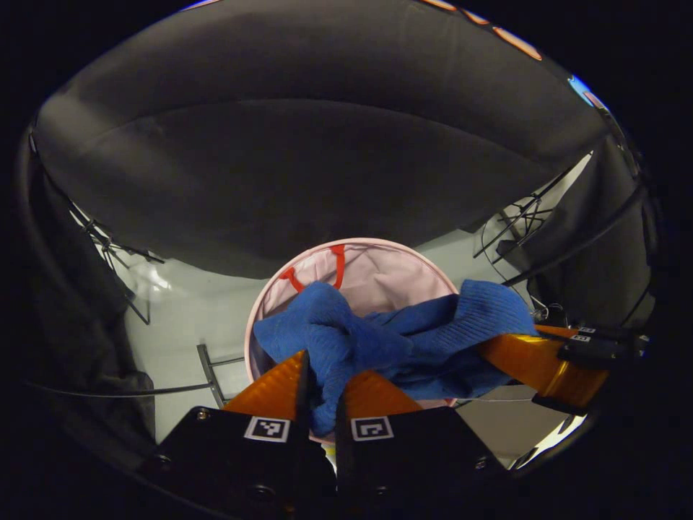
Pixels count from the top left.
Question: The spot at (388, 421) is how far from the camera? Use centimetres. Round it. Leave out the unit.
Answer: 7

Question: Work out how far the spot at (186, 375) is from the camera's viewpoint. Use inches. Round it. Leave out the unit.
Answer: 20

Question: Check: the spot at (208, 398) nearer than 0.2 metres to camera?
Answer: No.

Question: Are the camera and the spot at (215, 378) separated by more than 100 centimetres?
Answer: No.

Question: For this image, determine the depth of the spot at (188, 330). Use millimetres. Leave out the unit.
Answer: 562

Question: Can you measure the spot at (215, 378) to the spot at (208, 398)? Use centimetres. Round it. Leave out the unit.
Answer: 8

